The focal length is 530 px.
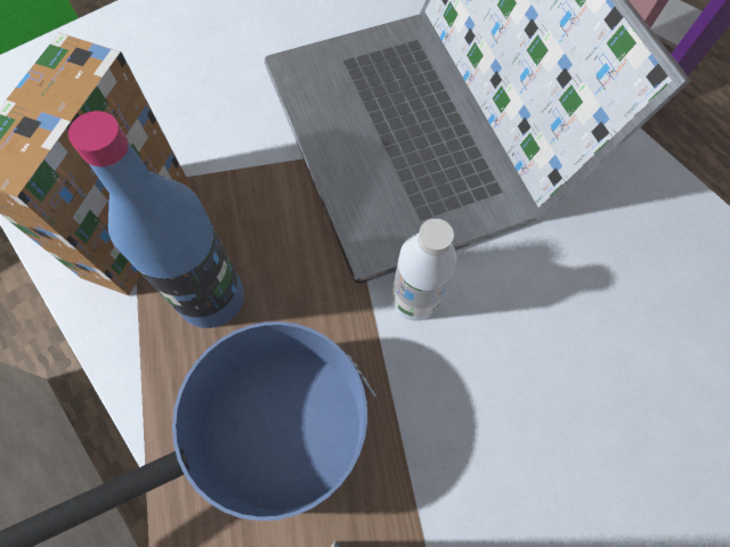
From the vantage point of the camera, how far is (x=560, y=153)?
0.596m

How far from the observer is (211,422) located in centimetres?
55.1

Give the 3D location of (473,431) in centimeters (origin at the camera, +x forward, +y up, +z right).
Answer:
(56.0, -16.6, 11.4)

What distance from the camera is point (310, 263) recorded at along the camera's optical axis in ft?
2.056

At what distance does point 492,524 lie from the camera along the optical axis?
0.526 meters

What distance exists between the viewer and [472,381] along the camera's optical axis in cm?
58.0

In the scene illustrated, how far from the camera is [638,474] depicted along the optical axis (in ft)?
1.796

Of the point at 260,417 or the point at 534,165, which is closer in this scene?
the point at 260,417

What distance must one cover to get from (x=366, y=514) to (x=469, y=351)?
0.201m

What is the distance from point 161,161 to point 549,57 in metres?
0.438

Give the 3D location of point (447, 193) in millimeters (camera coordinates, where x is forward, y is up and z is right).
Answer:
(653, 99, 101)

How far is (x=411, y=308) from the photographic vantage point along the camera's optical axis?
0.567m

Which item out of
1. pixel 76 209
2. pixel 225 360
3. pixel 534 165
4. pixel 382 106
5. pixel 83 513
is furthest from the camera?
pixel 382 106

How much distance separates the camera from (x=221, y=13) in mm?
774

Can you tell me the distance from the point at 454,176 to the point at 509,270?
0.446ft

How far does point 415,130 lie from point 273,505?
471mm

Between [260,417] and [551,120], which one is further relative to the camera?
[551,120]
